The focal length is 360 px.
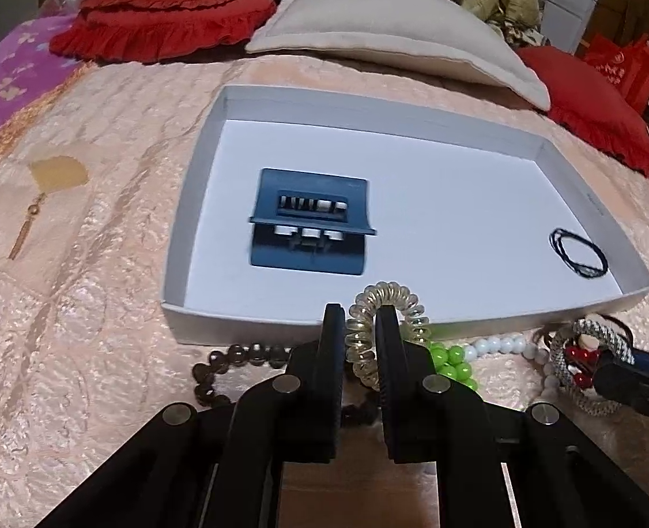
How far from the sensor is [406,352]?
94mm

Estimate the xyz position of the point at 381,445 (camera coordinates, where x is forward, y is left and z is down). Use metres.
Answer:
(0.140, -0.023, 0.080)

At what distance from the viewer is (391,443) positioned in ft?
0.232

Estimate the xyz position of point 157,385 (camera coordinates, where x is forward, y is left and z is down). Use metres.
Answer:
(0.141, 0.075, 0.055)

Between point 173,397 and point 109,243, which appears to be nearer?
point 173,397

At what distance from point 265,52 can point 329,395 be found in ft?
1.404

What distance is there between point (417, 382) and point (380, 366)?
0.044 ft

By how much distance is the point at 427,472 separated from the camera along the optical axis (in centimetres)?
13.3

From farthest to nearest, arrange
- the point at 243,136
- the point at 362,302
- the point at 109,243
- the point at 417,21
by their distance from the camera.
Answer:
the point at 417,21 > the point at 243,136 > the point at 109,243 > the point at 362,302

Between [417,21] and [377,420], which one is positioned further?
[417,21]

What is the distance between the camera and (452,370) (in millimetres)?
154

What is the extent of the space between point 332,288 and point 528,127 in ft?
1.286

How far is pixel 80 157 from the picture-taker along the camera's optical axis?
0.744ft

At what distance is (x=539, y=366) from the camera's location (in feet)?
0.572

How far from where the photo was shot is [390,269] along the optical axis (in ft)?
0.667

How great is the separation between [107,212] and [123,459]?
7.29 inches

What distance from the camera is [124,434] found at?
0.397ft

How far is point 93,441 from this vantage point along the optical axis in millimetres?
113

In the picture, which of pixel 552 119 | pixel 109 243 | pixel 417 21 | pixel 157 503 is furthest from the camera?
pixel 552 119

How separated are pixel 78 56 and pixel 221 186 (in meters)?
0.389

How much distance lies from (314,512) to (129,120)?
0.319 meters

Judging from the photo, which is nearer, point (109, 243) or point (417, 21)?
point (109, 243)

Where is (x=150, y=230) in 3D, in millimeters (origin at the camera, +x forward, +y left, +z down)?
(184, 99, -17)
